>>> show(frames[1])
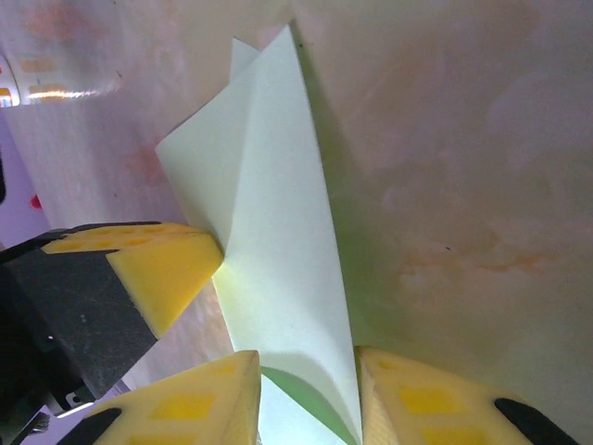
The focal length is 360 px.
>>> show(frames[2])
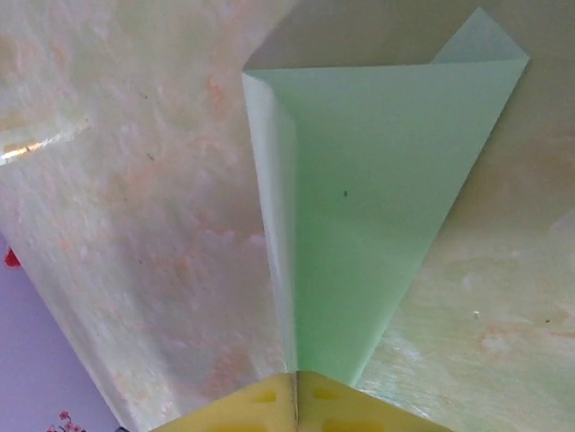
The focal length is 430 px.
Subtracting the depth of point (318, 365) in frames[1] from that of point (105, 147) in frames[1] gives 102 millimetres.
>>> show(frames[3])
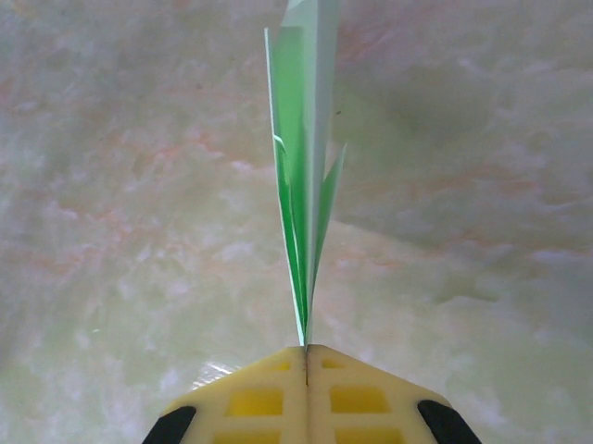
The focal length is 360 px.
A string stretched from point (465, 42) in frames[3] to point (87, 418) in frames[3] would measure 339 millimetres.
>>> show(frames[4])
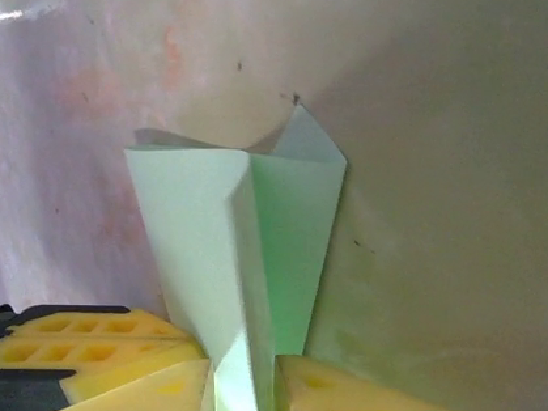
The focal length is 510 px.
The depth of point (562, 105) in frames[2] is 84 millimetres.
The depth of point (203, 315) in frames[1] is 191 millimetres.
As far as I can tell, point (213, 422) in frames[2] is 70 millimetres from the camera.
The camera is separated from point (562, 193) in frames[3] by 171 millimetres.
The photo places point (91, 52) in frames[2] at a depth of 198 millimetres.
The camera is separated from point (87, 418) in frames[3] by 247 millimetres.
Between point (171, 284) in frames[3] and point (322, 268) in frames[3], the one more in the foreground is point (322, 268) in frames[3].
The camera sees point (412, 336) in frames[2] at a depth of 139 millimetres.
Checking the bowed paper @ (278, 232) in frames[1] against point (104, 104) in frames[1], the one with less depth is the bowed paper @ (278, 232) in frames[1].
